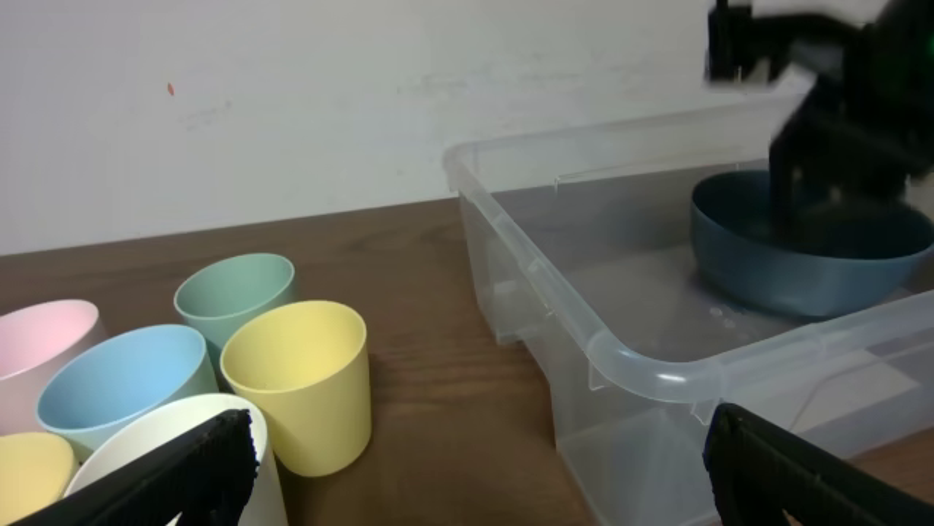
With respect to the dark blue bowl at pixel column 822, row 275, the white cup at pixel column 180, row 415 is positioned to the left in the frame.
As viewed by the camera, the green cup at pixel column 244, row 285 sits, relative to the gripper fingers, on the left.
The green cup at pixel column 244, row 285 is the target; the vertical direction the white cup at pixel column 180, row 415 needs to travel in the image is up.
